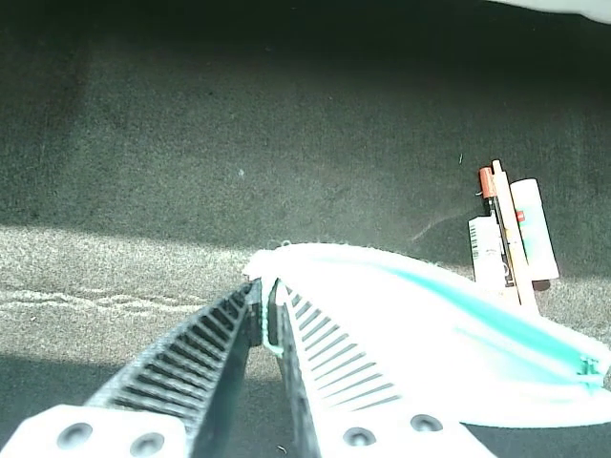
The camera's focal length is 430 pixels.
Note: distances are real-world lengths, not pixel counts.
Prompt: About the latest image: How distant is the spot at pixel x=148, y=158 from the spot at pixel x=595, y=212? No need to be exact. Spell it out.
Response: thirty-one centimetres

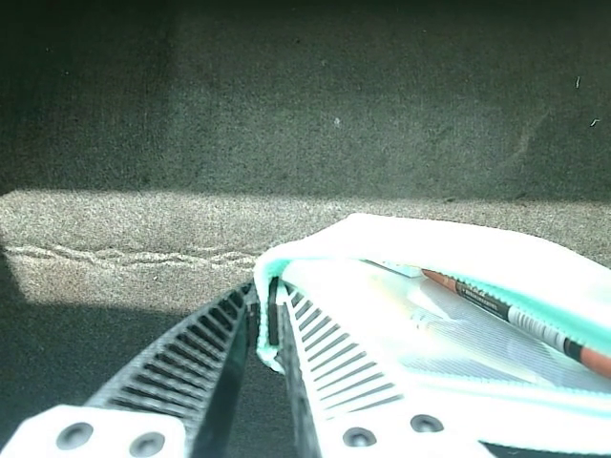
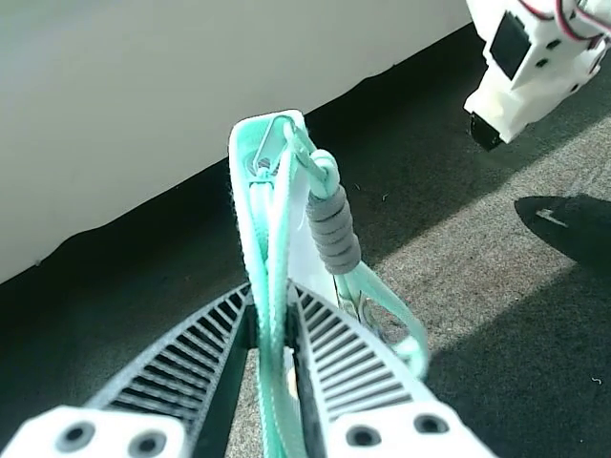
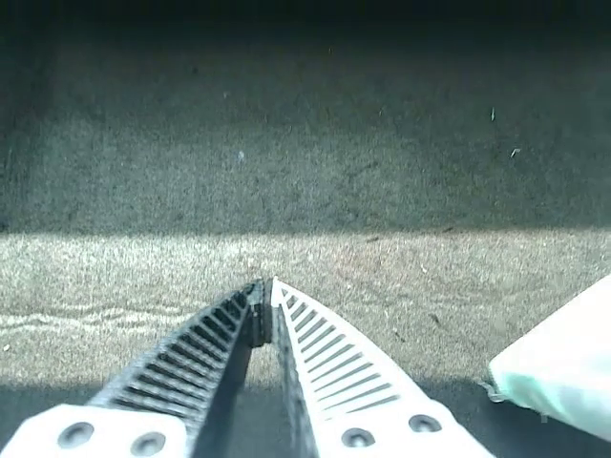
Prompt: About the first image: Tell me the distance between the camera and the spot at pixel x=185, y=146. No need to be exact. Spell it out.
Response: twenty-nine centimetres

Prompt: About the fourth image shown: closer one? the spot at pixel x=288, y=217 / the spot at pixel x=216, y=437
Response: the spot at pixel x=216, y=437

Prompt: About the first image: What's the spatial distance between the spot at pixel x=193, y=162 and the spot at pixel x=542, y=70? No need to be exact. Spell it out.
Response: twenty-five centimetres

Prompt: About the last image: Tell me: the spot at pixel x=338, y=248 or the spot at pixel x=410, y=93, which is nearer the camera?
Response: the spot at pixel x=338, y=248

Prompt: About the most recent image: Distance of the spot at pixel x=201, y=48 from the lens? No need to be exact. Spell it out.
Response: thirty-two centimetres

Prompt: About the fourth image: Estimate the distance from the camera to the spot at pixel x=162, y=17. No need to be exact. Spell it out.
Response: thirty-two centimetres

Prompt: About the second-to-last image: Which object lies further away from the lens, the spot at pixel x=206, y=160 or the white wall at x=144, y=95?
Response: the spot at pixel x=206, y=160

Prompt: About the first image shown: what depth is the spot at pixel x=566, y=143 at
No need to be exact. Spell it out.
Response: thirty-one centimetres

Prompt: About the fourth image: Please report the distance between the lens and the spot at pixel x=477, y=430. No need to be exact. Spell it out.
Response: twenty-six centimetres

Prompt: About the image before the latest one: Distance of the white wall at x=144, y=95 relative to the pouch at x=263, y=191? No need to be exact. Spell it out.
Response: thirty-seven centimetres

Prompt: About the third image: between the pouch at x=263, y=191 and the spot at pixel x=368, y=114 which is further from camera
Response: the spot at pixel x=368, y=114

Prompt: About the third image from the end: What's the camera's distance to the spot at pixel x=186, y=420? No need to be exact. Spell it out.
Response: eight centimetres

